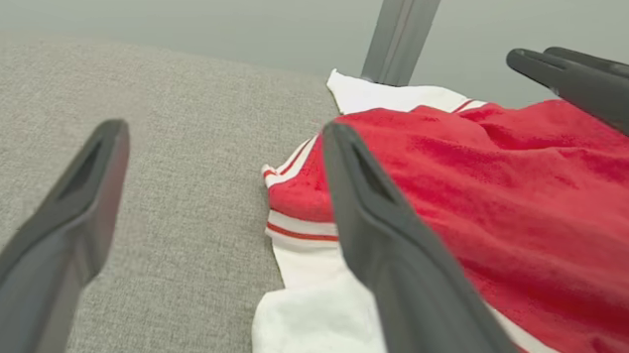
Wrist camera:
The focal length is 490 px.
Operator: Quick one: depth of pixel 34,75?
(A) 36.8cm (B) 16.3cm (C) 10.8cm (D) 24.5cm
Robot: (A) 36.8cm
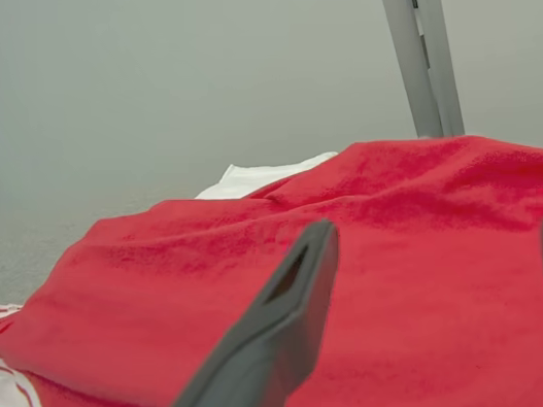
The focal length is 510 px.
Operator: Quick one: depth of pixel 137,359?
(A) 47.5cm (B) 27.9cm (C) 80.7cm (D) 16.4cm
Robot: (B) 27.9cm
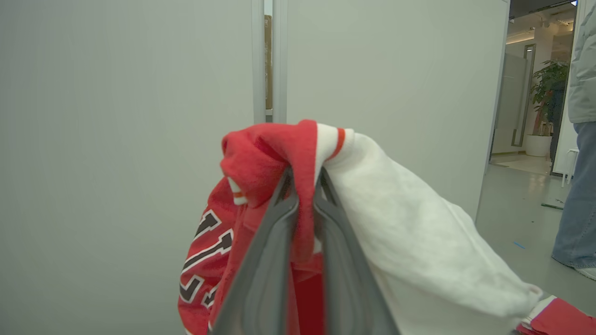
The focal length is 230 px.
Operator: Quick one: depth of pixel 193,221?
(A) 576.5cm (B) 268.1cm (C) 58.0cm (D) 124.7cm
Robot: (C) 58.0cm
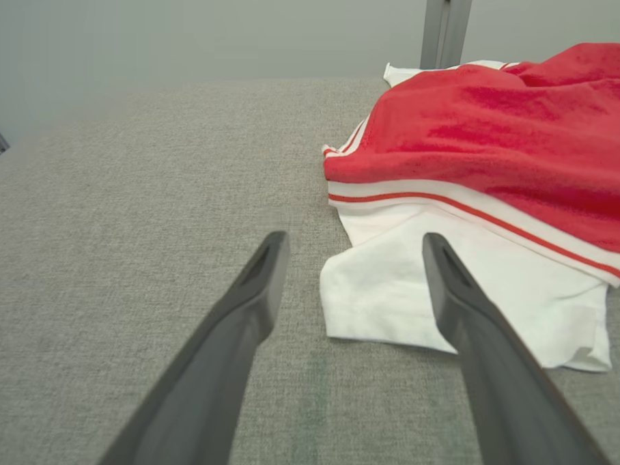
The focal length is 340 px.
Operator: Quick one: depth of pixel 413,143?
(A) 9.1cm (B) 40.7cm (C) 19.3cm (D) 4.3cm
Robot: (C) 19.3cm
